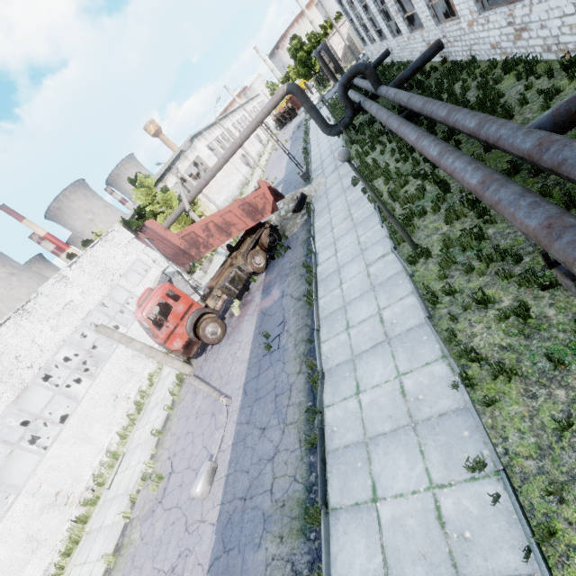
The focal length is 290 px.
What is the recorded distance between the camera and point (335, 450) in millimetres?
5973

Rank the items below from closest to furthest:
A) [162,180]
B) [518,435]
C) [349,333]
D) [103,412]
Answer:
[518,435] < [349,333] < [103,412] < [162,180]

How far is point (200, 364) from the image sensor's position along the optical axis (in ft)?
46.0

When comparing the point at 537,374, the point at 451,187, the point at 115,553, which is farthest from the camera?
the point at 115,553

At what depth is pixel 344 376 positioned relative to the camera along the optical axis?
7.03 m

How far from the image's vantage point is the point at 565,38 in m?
8.05

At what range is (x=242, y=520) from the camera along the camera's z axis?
654cm

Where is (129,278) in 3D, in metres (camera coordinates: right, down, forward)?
(-17.72, -1.05, 32.12)

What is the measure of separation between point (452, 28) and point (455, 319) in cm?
1494

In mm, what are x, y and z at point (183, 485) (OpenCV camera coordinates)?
(-3259, 6141, 8953)

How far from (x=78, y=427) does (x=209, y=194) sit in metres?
37.0

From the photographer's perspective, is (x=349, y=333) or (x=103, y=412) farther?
(x=103, y=412)

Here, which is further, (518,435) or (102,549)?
(102,549)

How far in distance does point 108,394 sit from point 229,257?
33.8 ft

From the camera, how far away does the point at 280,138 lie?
5547 centimetres

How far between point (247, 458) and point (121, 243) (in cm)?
2066

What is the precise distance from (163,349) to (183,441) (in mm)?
10929

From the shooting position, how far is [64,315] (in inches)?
658

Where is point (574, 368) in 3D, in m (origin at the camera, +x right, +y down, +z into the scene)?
(4.07, 1.14, 4.09)

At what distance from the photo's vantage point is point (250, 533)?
6.19 m

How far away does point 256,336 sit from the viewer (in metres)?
11.6

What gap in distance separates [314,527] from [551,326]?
5345 mm
